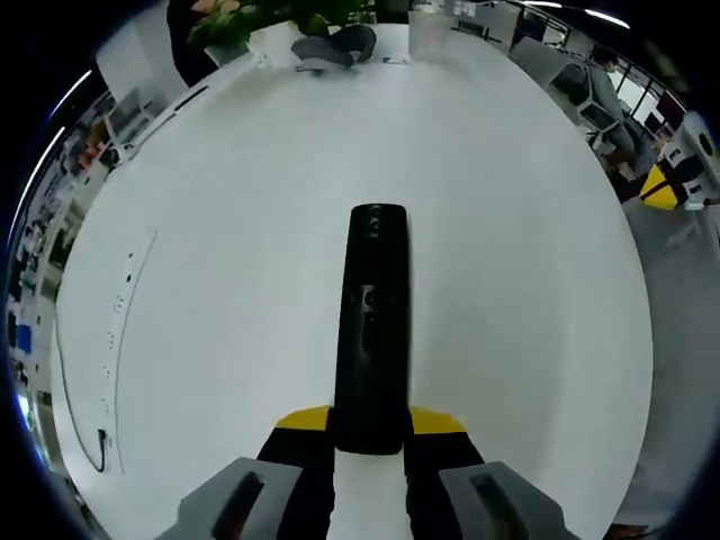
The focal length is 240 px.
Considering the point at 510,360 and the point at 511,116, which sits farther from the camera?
the point at 511,116

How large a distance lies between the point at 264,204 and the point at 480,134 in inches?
9.32

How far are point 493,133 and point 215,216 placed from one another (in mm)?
309

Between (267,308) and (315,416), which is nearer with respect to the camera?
(315,416)

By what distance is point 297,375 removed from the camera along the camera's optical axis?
134 mm

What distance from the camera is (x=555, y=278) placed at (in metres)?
0.15

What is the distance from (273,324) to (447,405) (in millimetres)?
119

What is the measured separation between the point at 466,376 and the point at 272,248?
0.518 feet

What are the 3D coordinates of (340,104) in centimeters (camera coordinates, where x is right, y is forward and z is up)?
(-4.0, 22.9, 23.1)

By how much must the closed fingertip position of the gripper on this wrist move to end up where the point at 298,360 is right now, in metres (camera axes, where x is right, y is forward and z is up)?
(-0.042, 0.012, 0.007)

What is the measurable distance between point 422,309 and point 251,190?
0.18 m

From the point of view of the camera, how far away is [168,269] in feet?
0.53

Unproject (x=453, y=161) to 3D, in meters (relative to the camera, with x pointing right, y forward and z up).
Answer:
(0.075, 0.187, 0.118)

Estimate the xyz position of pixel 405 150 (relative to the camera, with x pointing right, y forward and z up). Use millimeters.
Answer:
(31, 192, 129)

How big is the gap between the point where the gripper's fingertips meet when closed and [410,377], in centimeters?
2.5

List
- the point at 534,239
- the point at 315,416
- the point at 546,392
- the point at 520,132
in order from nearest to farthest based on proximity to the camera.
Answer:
1. the point at 315,416
2. the point at 546,392
3. the point at 534,239
4. the point at 520,132

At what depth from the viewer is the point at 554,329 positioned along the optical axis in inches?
5.34

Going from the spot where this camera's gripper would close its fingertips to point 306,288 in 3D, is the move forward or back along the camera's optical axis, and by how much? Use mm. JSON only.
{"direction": "forward", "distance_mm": 27}

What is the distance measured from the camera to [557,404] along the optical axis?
11.7 cm

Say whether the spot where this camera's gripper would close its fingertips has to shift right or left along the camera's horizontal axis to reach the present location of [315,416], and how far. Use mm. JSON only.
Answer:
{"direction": "left", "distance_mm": 21}

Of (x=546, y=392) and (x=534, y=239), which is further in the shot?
(x=534, y=239)

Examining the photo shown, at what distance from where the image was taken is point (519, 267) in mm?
152

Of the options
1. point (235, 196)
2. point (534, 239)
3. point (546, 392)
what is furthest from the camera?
point (235, 196)

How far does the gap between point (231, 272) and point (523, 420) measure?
234 mm

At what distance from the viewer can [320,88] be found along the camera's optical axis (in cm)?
25.2

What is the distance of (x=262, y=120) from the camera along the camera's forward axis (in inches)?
8.98

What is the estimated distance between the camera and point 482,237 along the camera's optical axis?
6.30 inches
